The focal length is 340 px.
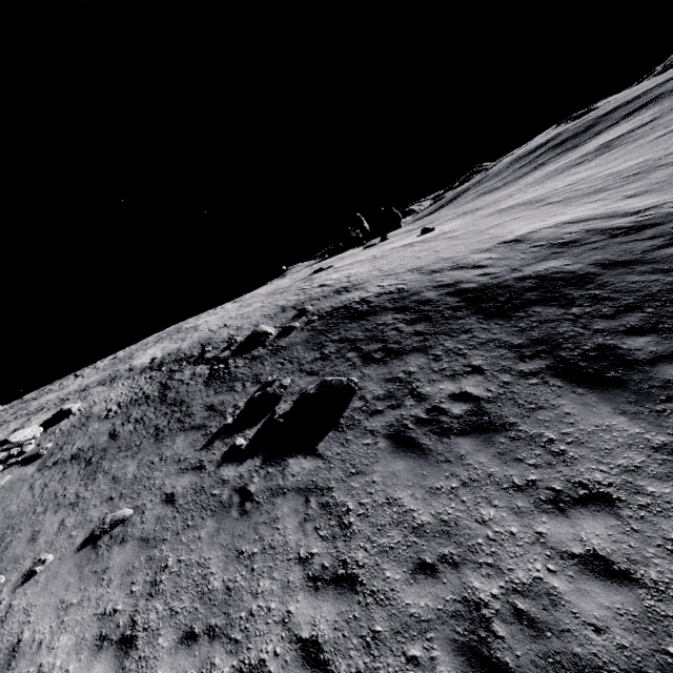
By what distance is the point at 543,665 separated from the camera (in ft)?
12.6

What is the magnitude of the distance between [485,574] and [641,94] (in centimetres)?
9506

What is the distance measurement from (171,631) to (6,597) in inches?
206

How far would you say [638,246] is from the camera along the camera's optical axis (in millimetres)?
11117

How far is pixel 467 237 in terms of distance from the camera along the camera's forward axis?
22234 millimetres

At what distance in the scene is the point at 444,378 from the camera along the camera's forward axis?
365 inches

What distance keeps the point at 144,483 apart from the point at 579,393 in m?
11.7

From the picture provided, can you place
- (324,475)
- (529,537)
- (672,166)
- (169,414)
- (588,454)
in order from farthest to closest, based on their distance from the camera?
1. (672,166)
2. (169,414)
3. (324,475)
4. (588,454)
5. (529,537)

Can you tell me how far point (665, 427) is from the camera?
224 inches

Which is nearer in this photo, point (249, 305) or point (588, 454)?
point (588, 454)

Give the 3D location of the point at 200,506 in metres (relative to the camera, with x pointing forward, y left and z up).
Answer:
(8.45, 3.42, -4.27)

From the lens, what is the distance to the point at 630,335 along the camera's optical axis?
7785mm

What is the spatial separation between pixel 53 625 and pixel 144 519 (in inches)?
91.3

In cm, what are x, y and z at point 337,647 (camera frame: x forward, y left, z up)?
(482, -1, -445)

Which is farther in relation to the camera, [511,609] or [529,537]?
[529,537]

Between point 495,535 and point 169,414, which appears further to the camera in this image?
point 169,414

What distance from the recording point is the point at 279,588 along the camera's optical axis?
5.90 metres

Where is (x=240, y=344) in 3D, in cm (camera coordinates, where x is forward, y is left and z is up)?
(1844, 527, -43)

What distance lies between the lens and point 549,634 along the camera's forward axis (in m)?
4.04

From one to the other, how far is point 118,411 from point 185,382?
3.20 meters

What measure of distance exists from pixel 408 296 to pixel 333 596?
40.3ft

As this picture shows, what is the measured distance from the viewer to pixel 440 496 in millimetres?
6246

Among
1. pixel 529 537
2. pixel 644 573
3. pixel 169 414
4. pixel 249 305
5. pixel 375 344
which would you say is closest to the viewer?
pixel 644 573
